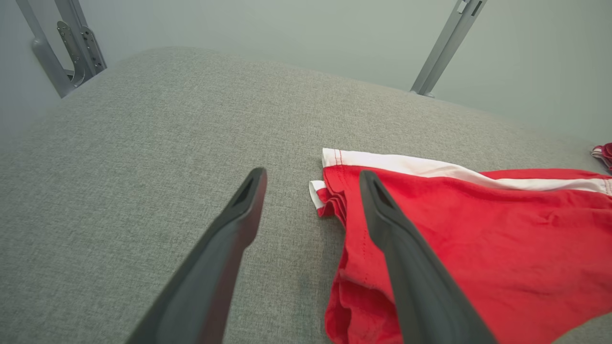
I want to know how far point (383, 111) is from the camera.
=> 29.9 cm
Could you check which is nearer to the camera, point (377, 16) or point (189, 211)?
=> Point (189, 211)
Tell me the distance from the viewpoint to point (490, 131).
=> 32.0 cm
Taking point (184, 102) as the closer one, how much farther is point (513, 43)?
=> 29.7 cm
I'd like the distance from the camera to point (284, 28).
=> 54.5 cm
